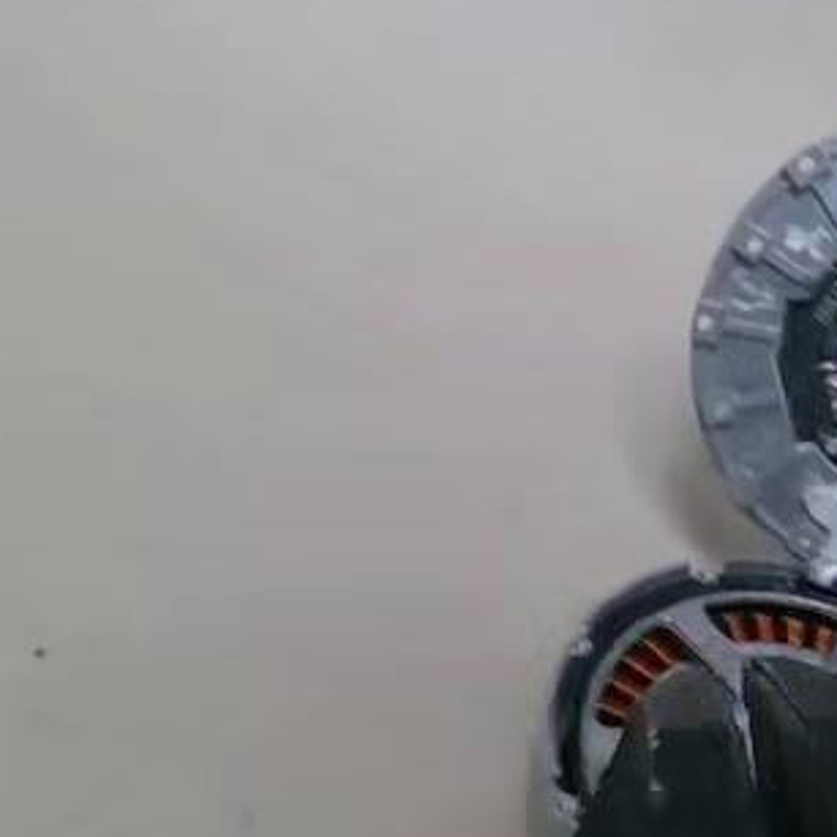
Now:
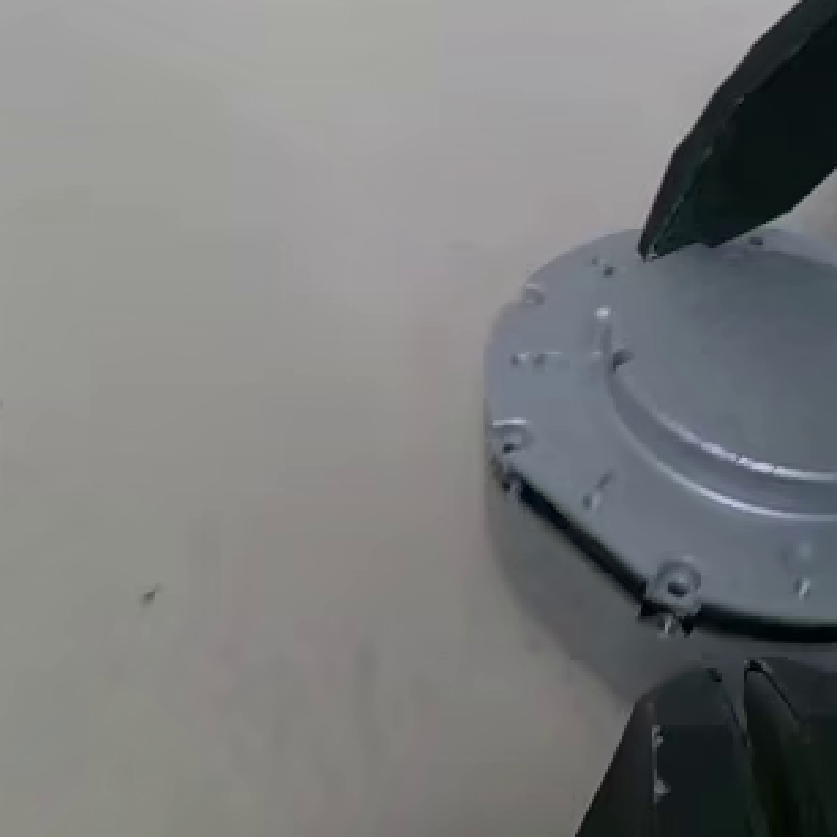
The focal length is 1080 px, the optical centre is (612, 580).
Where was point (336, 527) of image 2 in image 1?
[369, 817]
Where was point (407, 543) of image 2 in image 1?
out of view
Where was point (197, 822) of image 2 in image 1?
out of view
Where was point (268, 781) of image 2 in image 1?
out of view
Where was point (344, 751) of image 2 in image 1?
out of view
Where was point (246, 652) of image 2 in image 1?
out of view
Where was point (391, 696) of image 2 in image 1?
out of view
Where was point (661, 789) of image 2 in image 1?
on the gripper
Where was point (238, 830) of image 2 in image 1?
out of view
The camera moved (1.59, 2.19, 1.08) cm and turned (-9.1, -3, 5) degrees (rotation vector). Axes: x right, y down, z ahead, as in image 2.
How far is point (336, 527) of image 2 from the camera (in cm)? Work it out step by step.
Match in image 1: (369, 817)
Lens distortion: small
With the camera's turn undone = (369, 817) rotated by (9.1, 3, -5) degrees = (446, 658)
Parallax in y = 658 - 527 = 131 px
Pixels from centre = 658 - 580 = 78 px
Depth = (focal length × move down - pixels from centre × move ahead) / parallax = (1080 × 2.19 - 78 × 1.08) / 131 = (2365.2 - 84.24) / 131 = 2280.96 / 131 = 17.4 cm
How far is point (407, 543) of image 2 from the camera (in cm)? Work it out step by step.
Match in image 1: out of view, so can't triangulate
Depth by eye ≈ 17.3 cm
